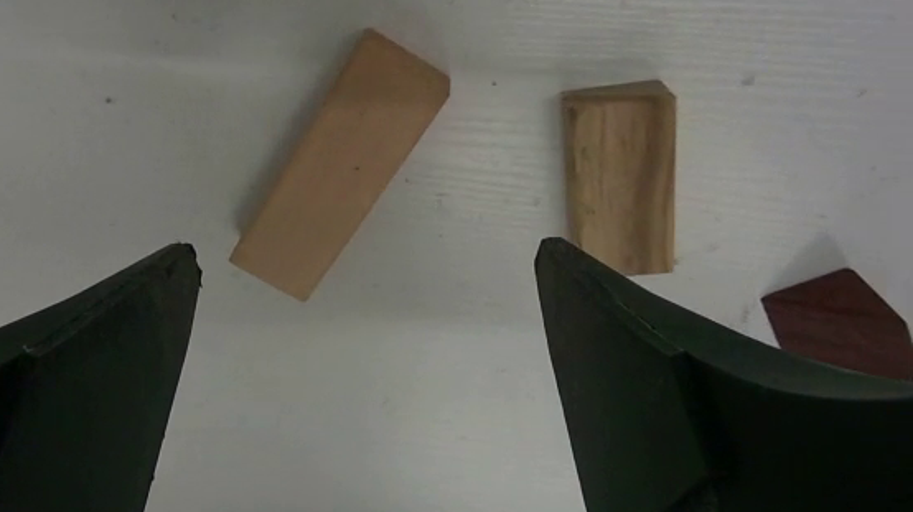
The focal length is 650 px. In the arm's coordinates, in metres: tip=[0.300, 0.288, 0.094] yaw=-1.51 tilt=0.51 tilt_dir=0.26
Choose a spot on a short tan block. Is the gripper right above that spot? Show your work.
Short tan block: pixel (620, 176)
Where the gripper would land: (389, 172)
Offset right in the picture ≈ 0.067 m
Offset up in the picture ≈ 0.000 m
Picture right, in the arm's axes = (cos(yaw), sin(yaw)) = (cos(-1.51), sin(-1.51)) = (0.061, -0.998)
Picture up, in the arm's axes = (-sin(yaw), cos(yaw)) = (0.998, 0.061)
Move = offset right × picture right + offset up × picture up = 0.067 × (0.061, -0.998) + 0.000 × (0.998, 0.061) = (0.004, -0.067) m
Goal = tip + move = (0.300, 0.288) + (0.004, -0.067) = (0.304, 0.221) m
Distance to move = √(0.004² + (-0.067)²) = 0.067 m
Lined up (within 0.02 m)? 0.067 ≥ 0.02, so no
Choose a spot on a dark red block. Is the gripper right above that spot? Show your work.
Dark red block: pixel (846, 321)
Where the gripper would land: (389, 172)
Offset right in the picture ≈ 0.141 m
Offset up in the picture ≈ -0.048 m
Picture right, in the arm's axes = (cos(yaw), sin(yaw)) = (cos(-1.51), sin(-1.51)) = (0.061, -0.998)
Picture up, in the arm's axes = (-sin(yaw), cos(yaw)) = (0.998, 0.061)
Move = offset right × picture right + offset up × picture up = 0.141 × (0.061, -0.998) + (-0.048) × (0.998, 0.061) = (-0.039, -0.144) m
Goal = tip + move = (0.300, 0.288) + (-0.039, -0.144) = (0.261, 0.144) m
Distance to move = √((-0.039)² + (-0.144)²) = 0.149 m
Lined up (within 0.02 m)? 0.149 ≥ 0.02, so no
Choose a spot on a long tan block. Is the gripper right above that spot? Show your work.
Long tan block: pixel (340, 163)
Where the gripper would land: (389, 172)
Offset right in the picture ≈ -0.015 m
Offset up in the picture ≈ 0.002 m
Picture right, in the arm's axes = (cos(yaw), sin(yaw)) = (cos(-1.51), sin(-1.51)) = (0.061, -0.998)
Picture up, in the arm's axes = (-sin(yaw), cos(yaw)) = (0.998, 0.061)
Move = offset right × picture right + offset up × picture up = -0.015 × (0.061, -0.998) + 0.002 × (0.998, 0.061) = (0.001, 0.015) m
Goal = tip + move = (0.300, 0.288) + (0.001, 0.015) = (0.301, 0.303) m
Distance to move = √(0.001² + 0.015²) = 0.015 m
Lined up (within 0.02 m)? 0.015 < 0.02, so yes
